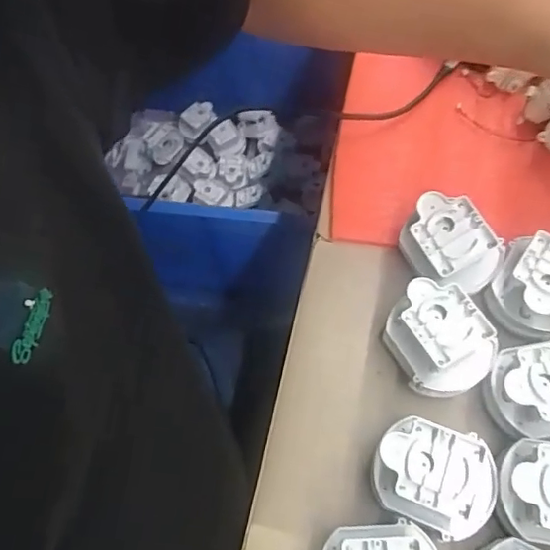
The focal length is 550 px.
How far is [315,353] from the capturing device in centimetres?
38.9

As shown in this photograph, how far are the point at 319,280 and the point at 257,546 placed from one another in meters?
0.18

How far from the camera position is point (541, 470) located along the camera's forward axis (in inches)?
11.96

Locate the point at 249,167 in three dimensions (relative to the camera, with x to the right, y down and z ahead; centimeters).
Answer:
(-4.4, -18.6, 95.2)

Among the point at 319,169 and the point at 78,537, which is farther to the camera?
the point at 319,169

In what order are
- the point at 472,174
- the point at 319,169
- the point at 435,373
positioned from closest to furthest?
the point at 435,373 → the point at 472,174 → the point at 319,169

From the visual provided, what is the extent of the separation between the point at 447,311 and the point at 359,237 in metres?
0.10

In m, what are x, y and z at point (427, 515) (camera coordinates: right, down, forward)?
(0.088, 0.138, 0.316)

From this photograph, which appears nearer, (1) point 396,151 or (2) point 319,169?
(1) point 396,151

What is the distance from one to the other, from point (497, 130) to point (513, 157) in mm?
31

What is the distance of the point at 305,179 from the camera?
0.94 m

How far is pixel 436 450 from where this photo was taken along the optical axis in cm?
31.1

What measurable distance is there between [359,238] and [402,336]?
3.61 inches

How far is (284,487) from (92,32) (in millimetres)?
280

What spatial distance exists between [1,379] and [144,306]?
0.10 m

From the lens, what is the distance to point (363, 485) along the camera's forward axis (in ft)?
1.15

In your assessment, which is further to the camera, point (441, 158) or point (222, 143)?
point (222, 143)

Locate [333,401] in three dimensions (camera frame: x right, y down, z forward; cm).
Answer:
(4.0, 8.6, 37.4)

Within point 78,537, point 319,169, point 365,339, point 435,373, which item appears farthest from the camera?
point 319,169

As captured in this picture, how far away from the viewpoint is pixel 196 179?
946mm

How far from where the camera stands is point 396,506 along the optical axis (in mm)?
319

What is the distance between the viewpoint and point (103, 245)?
0.25 metres

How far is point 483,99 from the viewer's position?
0.47 meters
